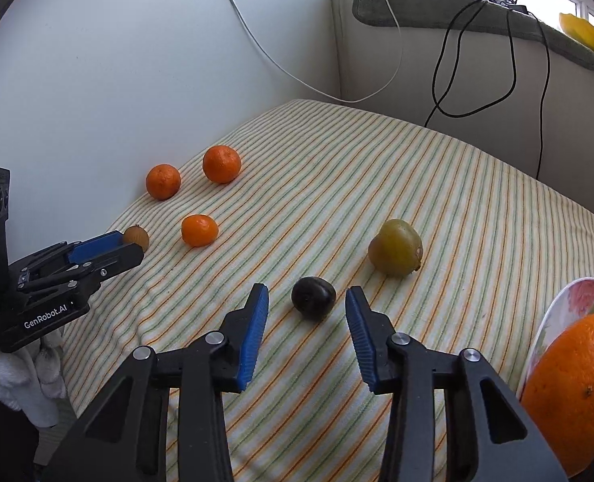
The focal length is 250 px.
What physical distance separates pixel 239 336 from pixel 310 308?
55mm

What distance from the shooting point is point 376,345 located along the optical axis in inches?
3.00

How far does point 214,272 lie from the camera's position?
0.165 metres

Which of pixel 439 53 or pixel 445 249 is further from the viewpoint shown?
pixel 439 53

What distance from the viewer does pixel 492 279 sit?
0.126 meters

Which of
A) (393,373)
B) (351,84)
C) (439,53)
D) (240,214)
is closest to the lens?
(393,373)

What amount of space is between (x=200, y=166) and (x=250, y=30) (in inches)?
7.79

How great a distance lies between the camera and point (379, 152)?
0.220 meters

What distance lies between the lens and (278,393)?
0.363 ft

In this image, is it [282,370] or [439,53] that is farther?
[439,53]

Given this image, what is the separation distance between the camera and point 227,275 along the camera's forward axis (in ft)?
0.531

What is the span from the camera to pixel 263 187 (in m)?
0.217

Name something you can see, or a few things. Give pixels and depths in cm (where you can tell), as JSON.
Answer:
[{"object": "green-yellow fruit", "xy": [395, 252], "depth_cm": 13.0}, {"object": "small dark fruit", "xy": [314, 299], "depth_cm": 12.8}, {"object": "big orange", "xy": [578, 381]}, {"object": "flowered plate", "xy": [574, 297]}]

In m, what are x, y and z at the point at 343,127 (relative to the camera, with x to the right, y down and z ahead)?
(0.053, -0.133, 0.262)

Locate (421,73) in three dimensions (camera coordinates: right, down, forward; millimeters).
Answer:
(195, -260, 284)

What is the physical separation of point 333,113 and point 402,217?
0.191m

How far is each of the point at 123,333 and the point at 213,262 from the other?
9.2 cm

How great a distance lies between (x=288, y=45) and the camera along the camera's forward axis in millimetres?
288
